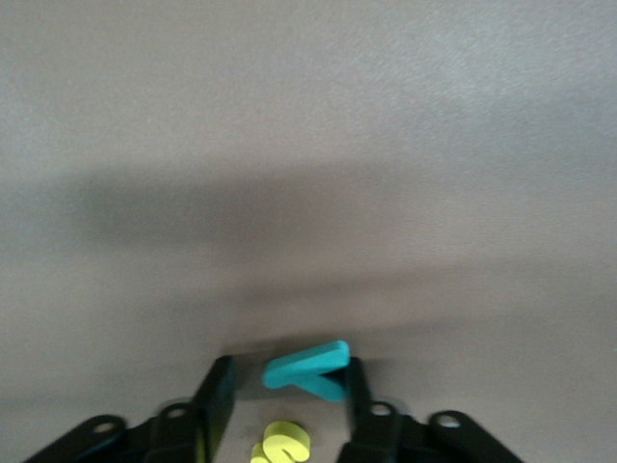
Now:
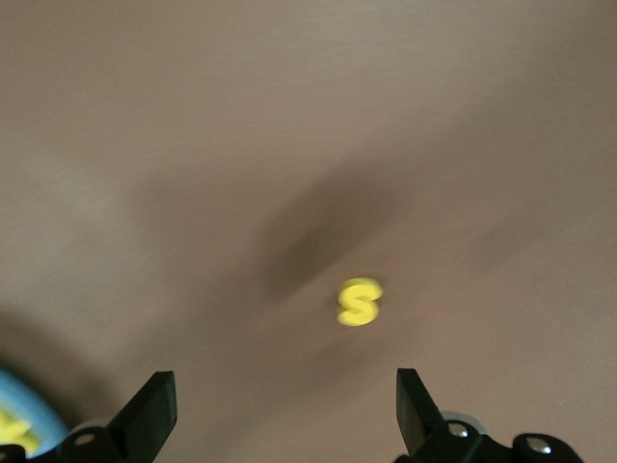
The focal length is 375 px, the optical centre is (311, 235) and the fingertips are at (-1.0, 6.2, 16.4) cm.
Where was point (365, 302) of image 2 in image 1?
[290, 459]
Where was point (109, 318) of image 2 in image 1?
out of view
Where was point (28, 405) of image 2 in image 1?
out of view
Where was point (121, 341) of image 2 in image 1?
out of view
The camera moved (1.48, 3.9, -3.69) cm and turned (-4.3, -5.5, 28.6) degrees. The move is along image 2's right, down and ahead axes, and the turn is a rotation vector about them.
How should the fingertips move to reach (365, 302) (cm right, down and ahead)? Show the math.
In image 1: (290, 459)
Lens distortion: small
Without the rotation = (290, 459) rotated by (4.3, 5.5, -28.6) degrees = (425, 401)
Shift in y = 401 - 302 = 99 px
Pixels from centre = 401 - 235 = 166 px
Depth = (focal length * move down - pixels from centre * move ahead) / shift = (375 * 3.9 - 166 * (-3.69)) / 99 = (1462.5 - (-612.54)) / 99 = 2075.04 / 99 = 21.0 cm
Right of the camera = (x - centre x) * depth / focal length = (365 - 311) * 21.0 / 375 = 3.0 cm
Down from the camera = (y - centre y) * depth / focal length = (302 - 235) * 21.0 / 375 = 3.8 cm
Offset = (right, down, depth) - fingertips = (3.0, 3.8, 21.0) - (-1.0, 6.2, 16.4) = (4.0, -2.4, 4.6) cm
Between the fingers? no
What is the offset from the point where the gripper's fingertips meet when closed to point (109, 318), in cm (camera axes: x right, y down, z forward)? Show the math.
In image 1: out of view, so can't triangulate
Depth by eye ~ 20.2 cm
Right of the camera = (x - centre x) * depth / focal length = (109 - 311) * 20.2 / 375 = -10.9 cm
Down from the camera = (y - centre y) * depth / focal length = (318 - 235) * 20.2 / 375 = 4.5 cm
Offset = (right, down, depth) - fingertips = (-10.9, 4.5, 20.2) - (-1.0, 6.2, 16.4) = (-9.9, -1.7, 3.8) cm
Between the fingers? no
